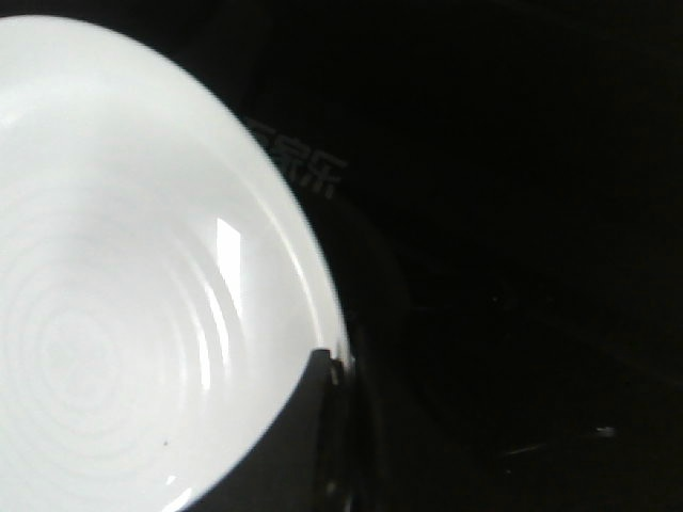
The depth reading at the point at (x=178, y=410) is 136 millimeters.
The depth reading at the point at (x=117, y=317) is 134 millimeters.
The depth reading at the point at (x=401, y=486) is 52 millimeters.
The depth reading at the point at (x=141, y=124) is 126 millimeters.
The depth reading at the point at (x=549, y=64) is 180 millimeters.
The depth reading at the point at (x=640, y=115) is 173 millimeters.
